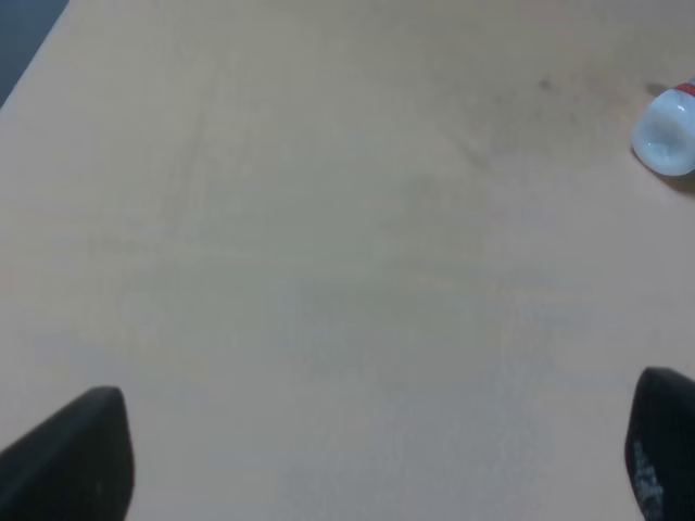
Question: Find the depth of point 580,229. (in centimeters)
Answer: 39.3 cm.

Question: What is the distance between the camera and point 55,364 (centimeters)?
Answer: 32.3 cm.

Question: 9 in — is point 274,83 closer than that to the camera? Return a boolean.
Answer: False

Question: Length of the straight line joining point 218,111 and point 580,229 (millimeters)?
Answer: 233 mm.

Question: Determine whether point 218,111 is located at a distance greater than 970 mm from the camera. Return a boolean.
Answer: False

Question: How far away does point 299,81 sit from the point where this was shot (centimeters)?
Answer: 43.9 cm.

